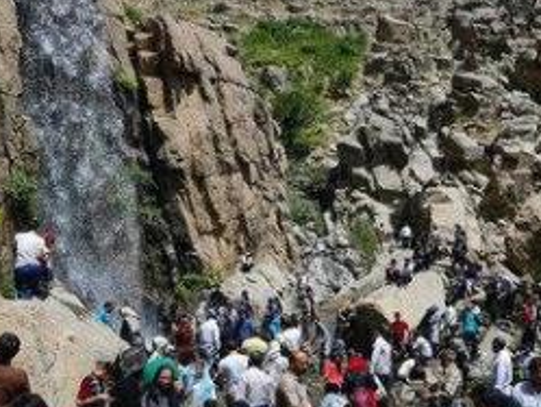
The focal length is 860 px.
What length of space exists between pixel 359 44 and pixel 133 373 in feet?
122

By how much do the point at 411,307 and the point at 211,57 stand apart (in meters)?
11.3

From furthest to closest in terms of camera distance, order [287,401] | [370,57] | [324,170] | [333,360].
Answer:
[370,57] → [324,170] → [333,360] → [287,401]

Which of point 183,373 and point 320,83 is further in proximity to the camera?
point 320,83

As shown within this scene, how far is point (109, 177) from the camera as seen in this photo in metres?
23.8

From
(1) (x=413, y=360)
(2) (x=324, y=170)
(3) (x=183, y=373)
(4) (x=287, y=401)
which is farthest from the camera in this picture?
(2) (x=324, y=170)

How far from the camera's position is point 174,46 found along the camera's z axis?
87.1 ft

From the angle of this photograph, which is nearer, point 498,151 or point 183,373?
point 183,373

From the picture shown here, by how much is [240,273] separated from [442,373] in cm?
1045

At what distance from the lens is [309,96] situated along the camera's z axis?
121 ft

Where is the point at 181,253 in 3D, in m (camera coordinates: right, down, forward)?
(-2.46, 1.43, 25.02)

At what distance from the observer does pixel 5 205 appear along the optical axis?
59.3ft

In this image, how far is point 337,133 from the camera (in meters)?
36.0

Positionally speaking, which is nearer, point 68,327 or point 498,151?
point 68,327

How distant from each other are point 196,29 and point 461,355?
15947 mm

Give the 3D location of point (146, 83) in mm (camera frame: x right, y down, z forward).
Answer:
(-3484, -3415, 26209)

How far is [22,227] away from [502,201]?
66.1 feet

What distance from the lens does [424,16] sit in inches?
1934

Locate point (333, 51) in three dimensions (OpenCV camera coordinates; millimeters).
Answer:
(3102, -7323, 42391)

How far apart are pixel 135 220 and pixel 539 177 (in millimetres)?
17845

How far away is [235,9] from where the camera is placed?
47202 mm

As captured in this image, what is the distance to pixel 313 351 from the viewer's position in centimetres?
1966

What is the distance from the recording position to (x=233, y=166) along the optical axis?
1064 inches
